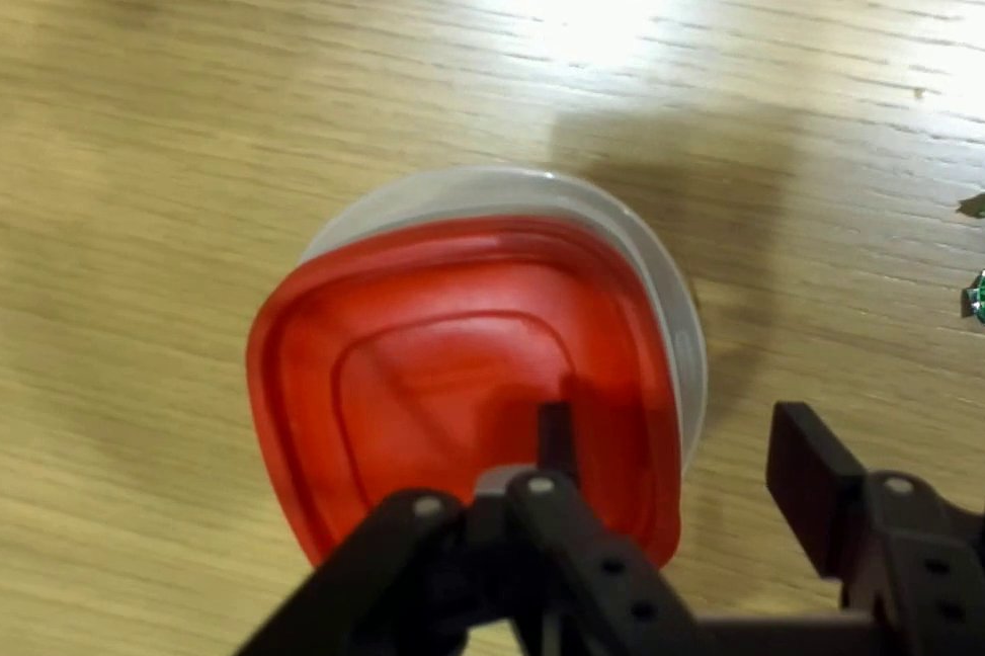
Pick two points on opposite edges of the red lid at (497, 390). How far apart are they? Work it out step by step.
Real span ≈ 11.1 cm
Edges: (250, 390), (672, 390)
Span in pixels = 672 - 250 = 422 px
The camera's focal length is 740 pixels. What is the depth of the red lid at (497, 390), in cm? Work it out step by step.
Distance from the camera = focal length × real span / span in pixels = 740 × 11.1 / 422 = 19.5 cm
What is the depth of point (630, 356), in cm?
18.7
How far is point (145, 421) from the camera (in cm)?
31.0
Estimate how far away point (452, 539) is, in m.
0.116
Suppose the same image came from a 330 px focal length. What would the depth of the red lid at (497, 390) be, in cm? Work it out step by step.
Distance from the camera = focal length × real span / span in pixels = 330 × 11.1 / 422 = 8.7 cm
